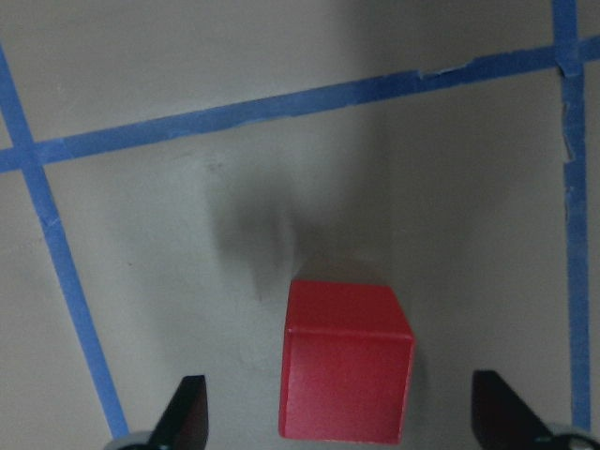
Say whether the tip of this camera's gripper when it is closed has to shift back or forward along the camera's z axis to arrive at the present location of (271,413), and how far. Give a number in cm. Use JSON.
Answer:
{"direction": "forward", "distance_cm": 3.8}

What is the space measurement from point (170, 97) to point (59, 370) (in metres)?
0.131

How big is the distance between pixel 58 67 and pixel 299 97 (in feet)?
0.294

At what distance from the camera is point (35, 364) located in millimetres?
192

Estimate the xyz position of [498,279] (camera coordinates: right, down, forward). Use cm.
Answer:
(8.2, 2.3, 18.2)

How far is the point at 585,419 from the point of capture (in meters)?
0.200

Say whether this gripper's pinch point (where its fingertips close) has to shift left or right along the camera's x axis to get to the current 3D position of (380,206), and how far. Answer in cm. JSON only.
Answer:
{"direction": "right", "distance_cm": 1.9}

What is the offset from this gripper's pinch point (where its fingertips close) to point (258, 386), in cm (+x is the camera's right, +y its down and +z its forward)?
(-3.2, 1.4, 3.4)

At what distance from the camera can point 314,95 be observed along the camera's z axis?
0.532 ft

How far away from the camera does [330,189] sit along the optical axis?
0.172 meters

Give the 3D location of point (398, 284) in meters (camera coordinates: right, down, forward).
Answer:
(0.040, 0.025, 0.183)

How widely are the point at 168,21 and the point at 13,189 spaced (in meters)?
0.091

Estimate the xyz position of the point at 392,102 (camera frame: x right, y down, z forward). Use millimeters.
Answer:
(33, -46, 164)

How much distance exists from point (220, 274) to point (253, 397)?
0.198 feet

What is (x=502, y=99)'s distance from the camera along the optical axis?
16.3 cm

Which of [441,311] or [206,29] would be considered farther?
[441,311]

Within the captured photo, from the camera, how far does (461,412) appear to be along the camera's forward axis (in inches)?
7.87

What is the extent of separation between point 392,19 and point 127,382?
18.6 cm

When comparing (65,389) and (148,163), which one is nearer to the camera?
(148,163)

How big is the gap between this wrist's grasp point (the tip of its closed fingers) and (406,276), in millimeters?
53

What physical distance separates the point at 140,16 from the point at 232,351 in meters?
0.137

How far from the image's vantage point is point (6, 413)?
0.652 ft

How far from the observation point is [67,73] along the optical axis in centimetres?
16.0

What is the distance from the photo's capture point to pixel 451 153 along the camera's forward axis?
16.9 cm

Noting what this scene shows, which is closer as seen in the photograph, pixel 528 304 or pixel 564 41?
pixel 564 41
